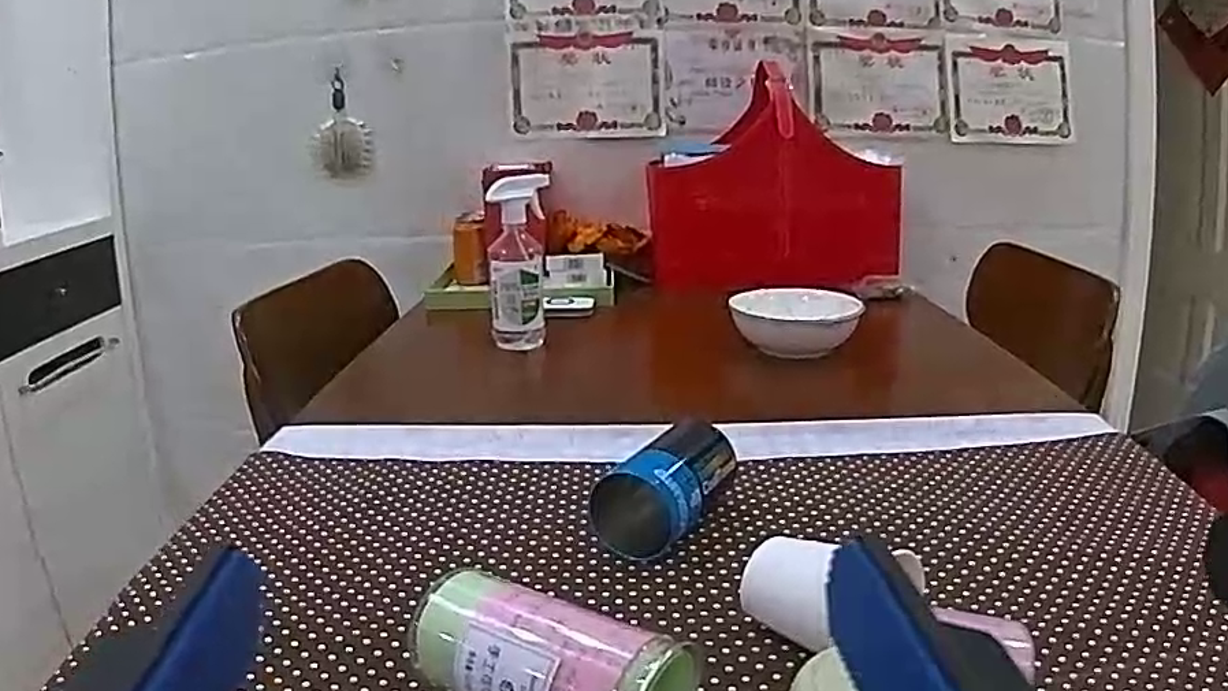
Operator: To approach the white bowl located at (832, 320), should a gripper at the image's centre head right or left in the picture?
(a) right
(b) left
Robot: (a)
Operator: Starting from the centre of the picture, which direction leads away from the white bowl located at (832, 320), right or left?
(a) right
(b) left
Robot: (b)
